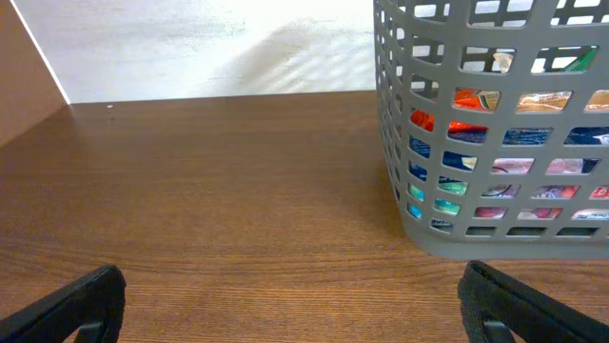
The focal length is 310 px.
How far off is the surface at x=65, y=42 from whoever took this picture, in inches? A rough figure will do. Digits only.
23
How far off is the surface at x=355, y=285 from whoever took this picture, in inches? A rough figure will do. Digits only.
11
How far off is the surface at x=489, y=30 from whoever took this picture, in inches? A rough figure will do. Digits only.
6
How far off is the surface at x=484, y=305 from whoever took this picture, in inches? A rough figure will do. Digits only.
3
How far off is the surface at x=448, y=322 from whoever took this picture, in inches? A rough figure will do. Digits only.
9
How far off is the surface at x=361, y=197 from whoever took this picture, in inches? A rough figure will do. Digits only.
14
